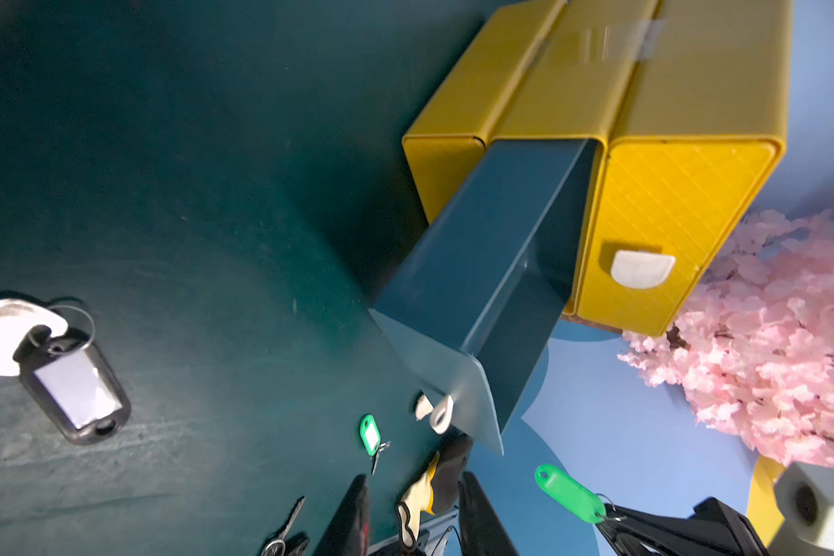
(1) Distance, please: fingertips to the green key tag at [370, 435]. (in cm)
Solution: 24.0 cm.
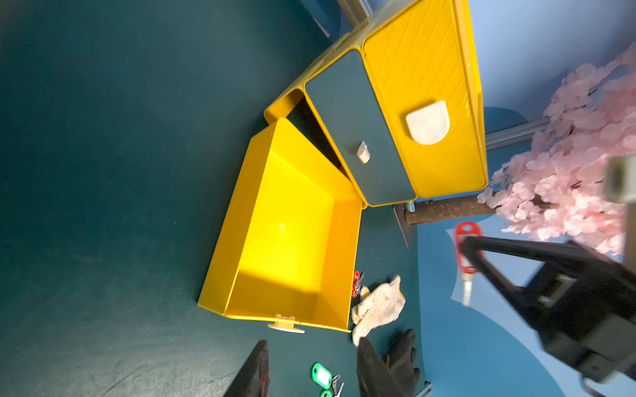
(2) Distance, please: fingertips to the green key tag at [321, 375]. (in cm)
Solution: 28.9 cm.
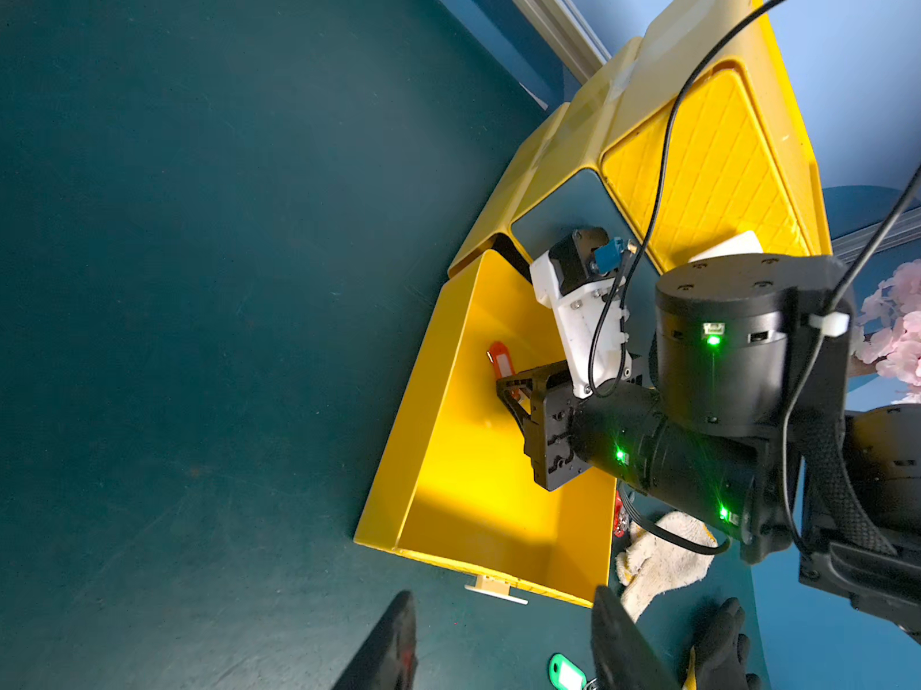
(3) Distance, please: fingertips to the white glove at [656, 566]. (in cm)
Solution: 38.9 cm.
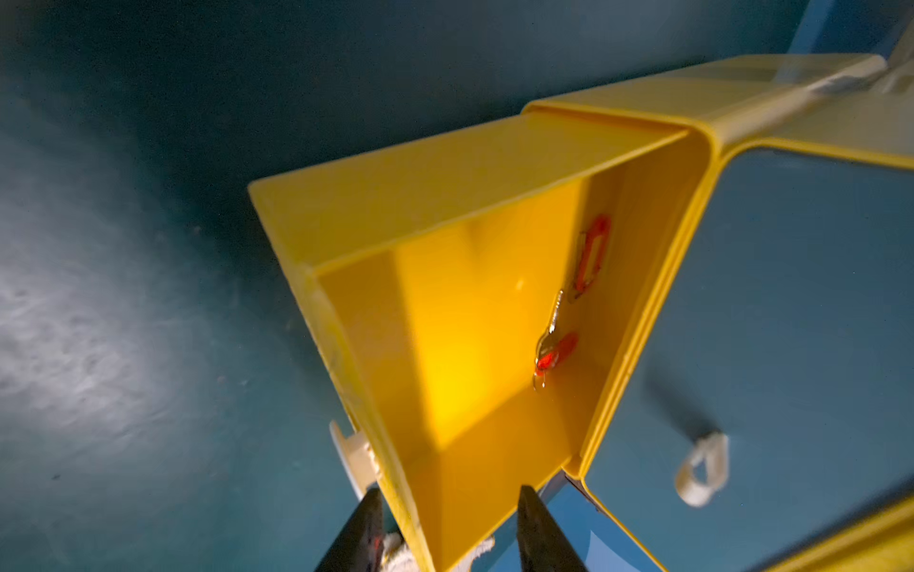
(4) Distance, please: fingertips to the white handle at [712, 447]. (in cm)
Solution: 9.3 cm.
